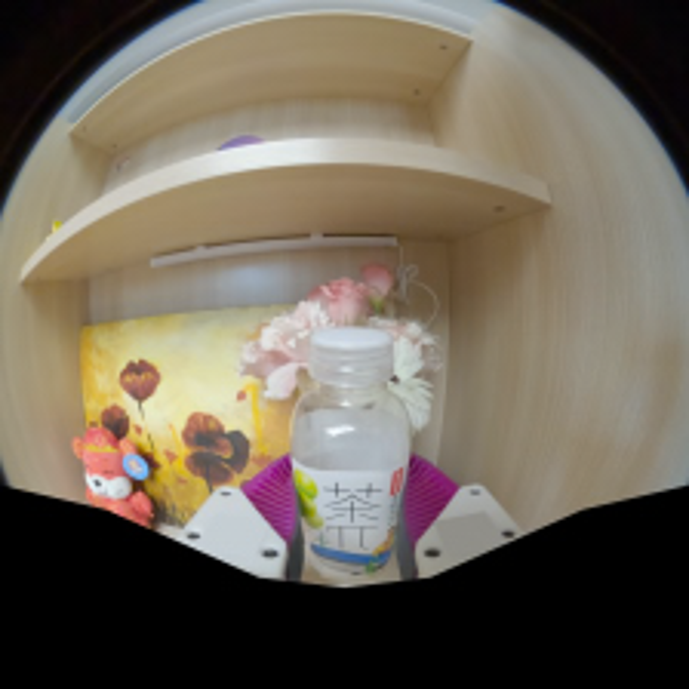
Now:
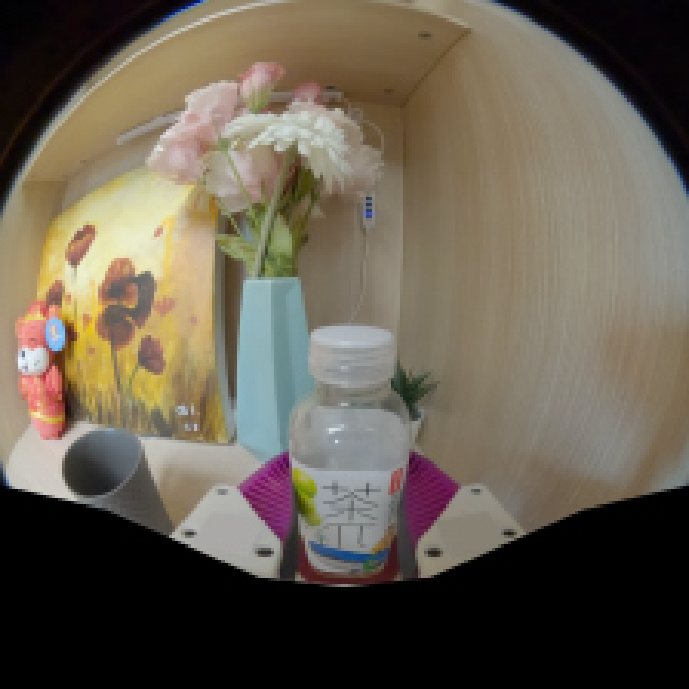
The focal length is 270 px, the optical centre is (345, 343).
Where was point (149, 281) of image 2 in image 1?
[241, 439]
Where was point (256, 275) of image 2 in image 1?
hidden
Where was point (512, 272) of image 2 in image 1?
[522, 468]
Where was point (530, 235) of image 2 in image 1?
[537, 457]
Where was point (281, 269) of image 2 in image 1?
hidden
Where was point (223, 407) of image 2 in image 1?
hidden
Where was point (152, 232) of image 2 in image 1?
[234, 395]
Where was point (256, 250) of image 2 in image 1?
hidden
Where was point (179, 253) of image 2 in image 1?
[269, 420]
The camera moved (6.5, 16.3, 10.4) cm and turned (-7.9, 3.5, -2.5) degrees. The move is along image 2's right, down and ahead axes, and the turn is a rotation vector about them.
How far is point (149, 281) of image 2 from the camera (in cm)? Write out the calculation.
In image 1: (241, 439)
Lens distortion: too large to triangulate
Depth by eye ≈ 26.3 cm
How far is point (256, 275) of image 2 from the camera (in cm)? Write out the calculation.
In image 1: hidden, so can't triangulate
Depth by eye ≈ 22.0 cm
